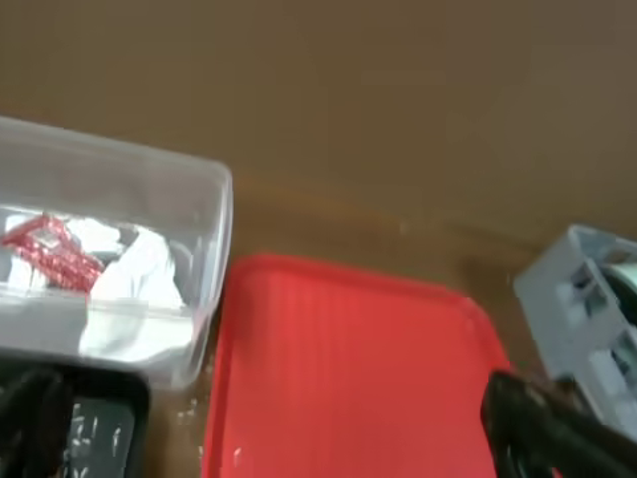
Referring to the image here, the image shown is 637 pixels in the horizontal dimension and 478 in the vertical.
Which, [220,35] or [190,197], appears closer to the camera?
[190,197]

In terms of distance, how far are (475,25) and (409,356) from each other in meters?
0.358

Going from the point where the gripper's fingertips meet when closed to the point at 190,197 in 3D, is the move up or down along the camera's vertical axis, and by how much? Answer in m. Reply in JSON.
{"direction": "up", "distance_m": 0.076}

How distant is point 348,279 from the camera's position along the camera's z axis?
490 millimetres

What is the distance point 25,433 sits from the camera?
0.074 meters

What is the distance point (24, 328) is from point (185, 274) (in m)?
0.160

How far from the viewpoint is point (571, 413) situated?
7.5cm

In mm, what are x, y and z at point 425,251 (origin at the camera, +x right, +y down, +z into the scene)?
(140, 17, 591)

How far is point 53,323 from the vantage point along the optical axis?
277 mm

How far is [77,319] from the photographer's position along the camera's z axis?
0.904ft

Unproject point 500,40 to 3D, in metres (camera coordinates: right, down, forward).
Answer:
(0.198, -0.217, 0.490)

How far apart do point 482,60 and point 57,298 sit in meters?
0.489

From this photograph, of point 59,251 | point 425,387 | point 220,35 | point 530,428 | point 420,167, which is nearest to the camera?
point 530,428

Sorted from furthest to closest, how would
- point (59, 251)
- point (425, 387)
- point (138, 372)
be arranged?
point (425, 387) → point (59, 251) → point (138, 372)

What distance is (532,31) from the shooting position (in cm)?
48.6

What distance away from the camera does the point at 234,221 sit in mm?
517

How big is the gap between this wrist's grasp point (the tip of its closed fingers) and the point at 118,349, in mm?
268

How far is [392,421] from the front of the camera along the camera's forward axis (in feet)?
1.247

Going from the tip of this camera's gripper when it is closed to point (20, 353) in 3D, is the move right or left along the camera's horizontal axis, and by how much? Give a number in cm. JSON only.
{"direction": "left", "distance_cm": 19.8}

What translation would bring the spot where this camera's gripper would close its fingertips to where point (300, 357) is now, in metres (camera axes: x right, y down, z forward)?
(-0.007, 0.076, 0.303)

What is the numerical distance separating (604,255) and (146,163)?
1.809ft

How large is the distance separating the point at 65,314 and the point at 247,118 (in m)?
0.342

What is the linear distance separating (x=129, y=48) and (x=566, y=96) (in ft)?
1.681

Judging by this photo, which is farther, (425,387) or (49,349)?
(425,387)

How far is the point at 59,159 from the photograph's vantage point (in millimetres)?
383

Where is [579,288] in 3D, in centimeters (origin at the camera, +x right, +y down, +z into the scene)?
(28.2, 5.4, 49.4)

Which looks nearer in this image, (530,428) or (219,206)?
(530,428)
